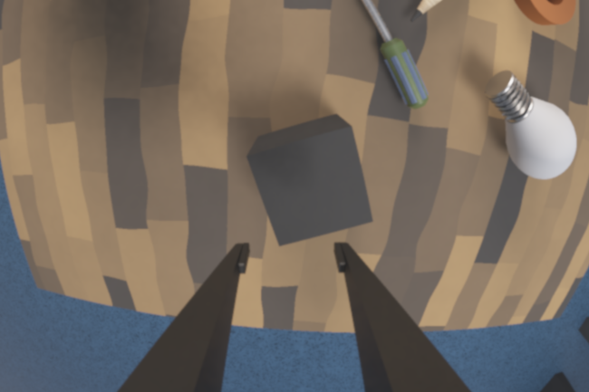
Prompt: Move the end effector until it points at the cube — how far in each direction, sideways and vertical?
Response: 1.0 centimeters to the right; 1.5 centimeters up

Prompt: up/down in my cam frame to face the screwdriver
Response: up

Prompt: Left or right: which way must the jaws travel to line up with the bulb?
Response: right

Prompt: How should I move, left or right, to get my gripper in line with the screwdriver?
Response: right

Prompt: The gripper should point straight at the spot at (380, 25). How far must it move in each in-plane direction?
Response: 5.4 centimeters to the right; 10.2 centimeters up

